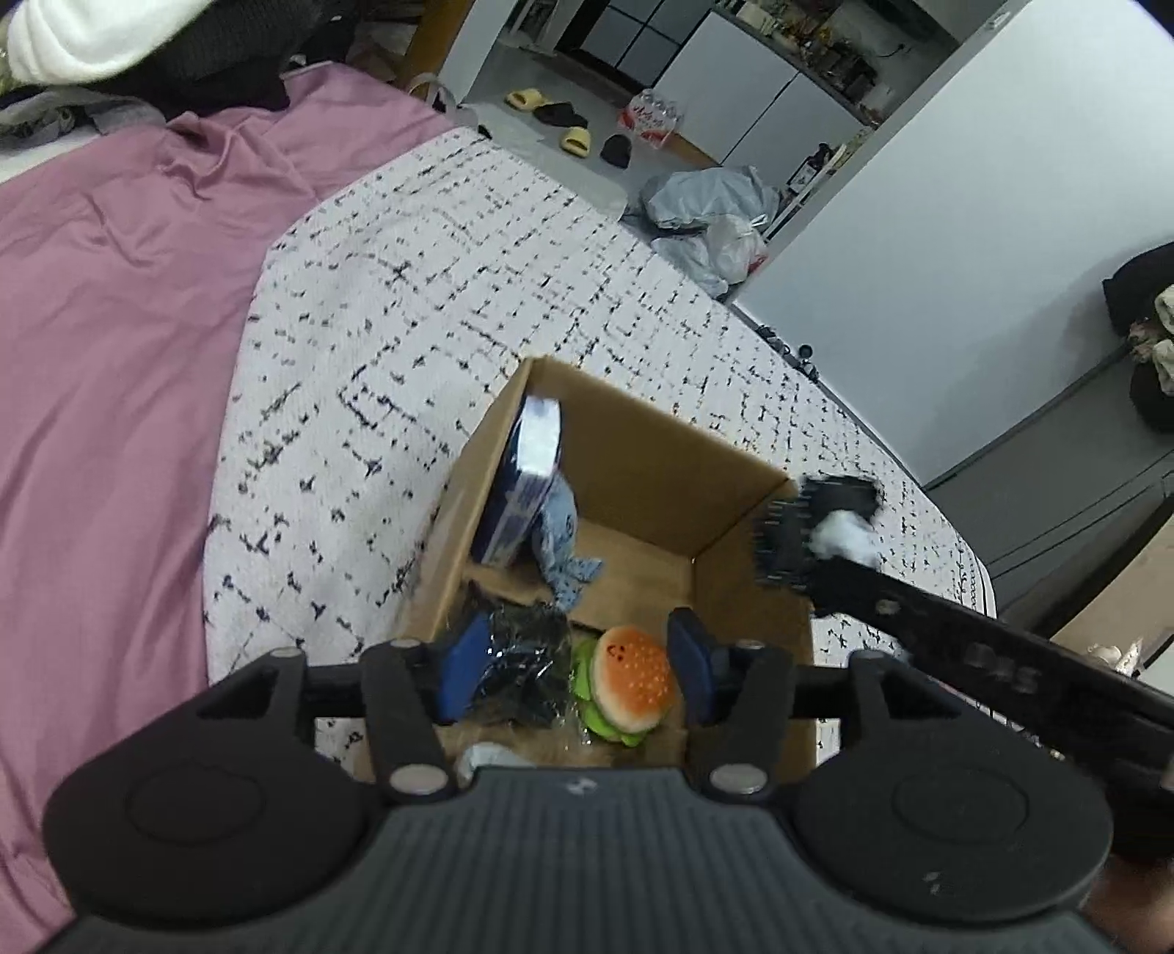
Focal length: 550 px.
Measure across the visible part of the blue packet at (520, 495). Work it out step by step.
True span ~ 8.4 cm
Opposite edges: (496, 566), (554, 400)
Span in the image = sqrt((554 - 496)**2 + (566 - 400)**2) = 176 px
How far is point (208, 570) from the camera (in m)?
0.182
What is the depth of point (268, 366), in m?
0.254
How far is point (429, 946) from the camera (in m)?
0.034
